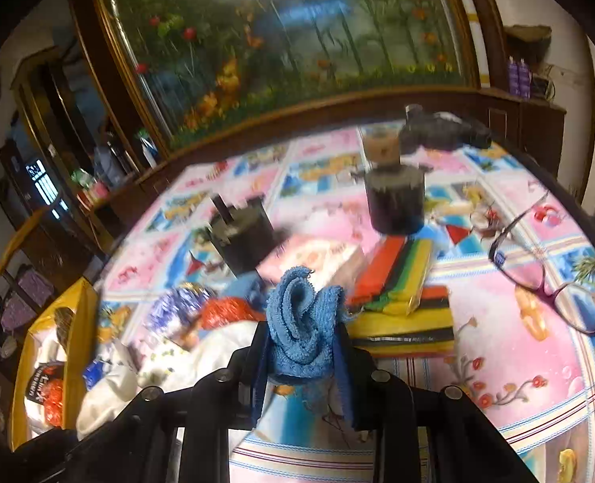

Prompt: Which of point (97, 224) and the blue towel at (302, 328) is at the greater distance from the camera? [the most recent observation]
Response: point (97, 224)

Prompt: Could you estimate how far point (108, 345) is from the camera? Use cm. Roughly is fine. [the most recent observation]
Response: 23 cm

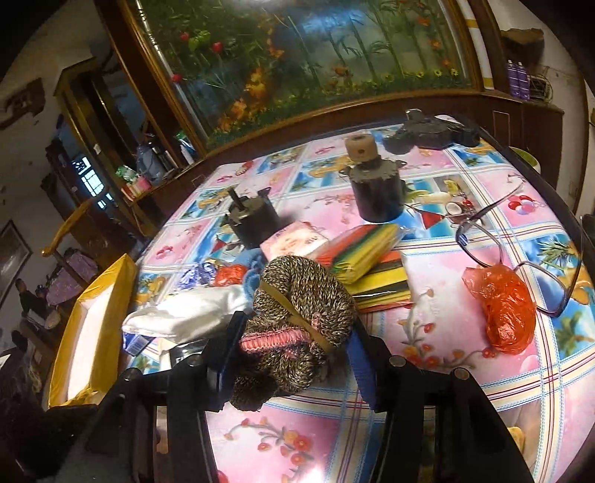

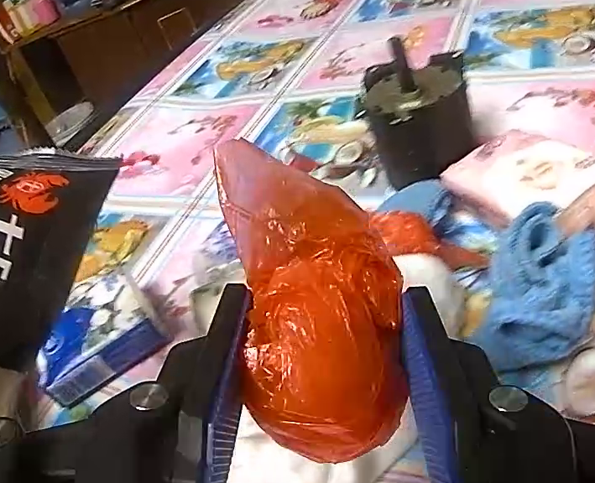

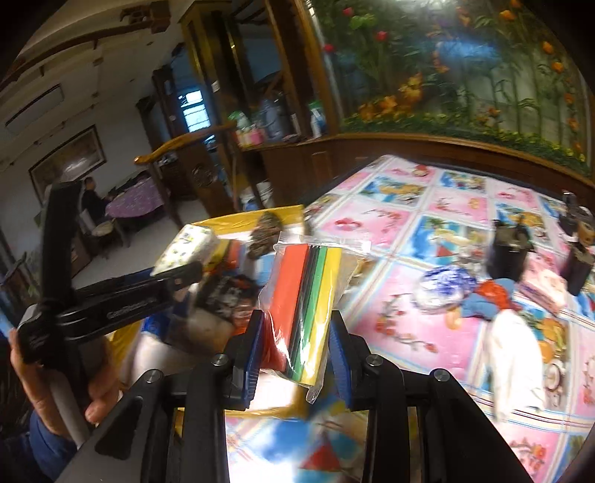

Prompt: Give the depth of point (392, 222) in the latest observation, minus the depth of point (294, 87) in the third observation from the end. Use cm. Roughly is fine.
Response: -69 cm

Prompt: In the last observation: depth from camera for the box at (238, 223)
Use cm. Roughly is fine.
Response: 40 cm

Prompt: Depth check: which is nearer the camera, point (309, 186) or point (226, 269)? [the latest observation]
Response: point (226, 269)

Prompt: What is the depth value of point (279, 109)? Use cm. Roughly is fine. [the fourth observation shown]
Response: 150 cm

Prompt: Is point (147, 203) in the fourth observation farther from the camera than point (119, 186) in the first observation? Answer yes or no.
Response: yes

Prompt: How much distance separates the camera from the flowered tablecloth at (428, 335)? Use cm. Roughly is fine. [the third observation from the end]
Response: 14 cm

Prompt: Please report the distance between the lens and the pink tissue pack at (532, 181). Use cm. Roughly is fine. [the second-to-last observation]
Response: 22 cm

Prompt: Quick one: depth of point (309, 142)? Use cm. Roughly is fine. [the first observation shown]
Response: 52 cm

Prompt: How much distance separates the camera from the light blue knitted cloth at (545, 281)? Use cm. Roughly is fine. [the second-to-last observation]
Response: 16 cm

